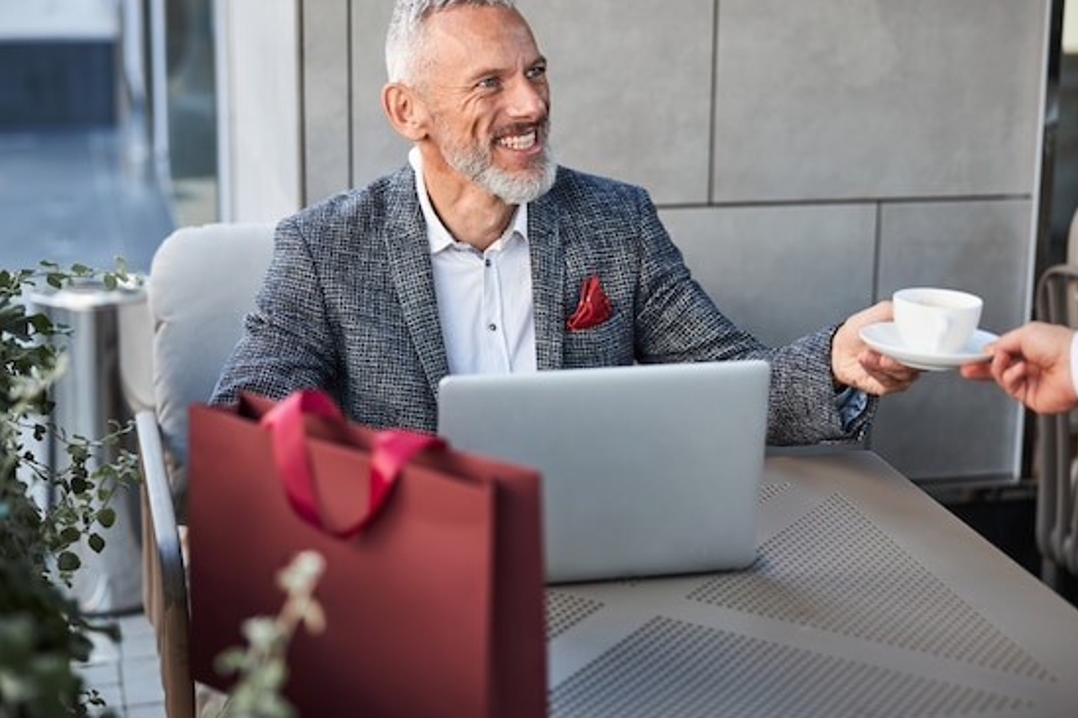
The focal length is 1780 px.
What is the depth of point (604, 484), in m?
2.02
